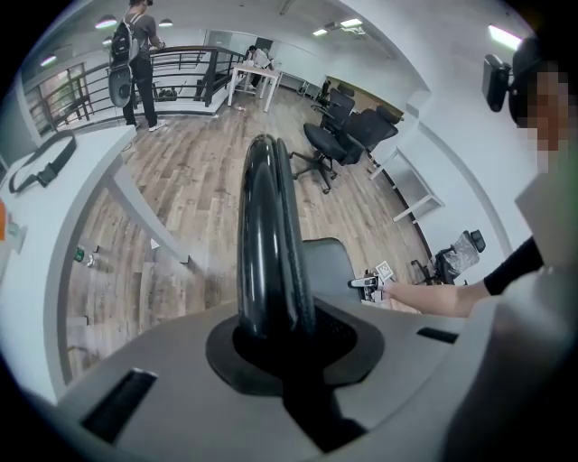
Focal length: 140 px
Quick one: depth of the spot at pixel x=225, y=107? A rough figure will do. Answer: 1.8 metres.
Locate any chair backrest with one point. Answer: x=368, y=130
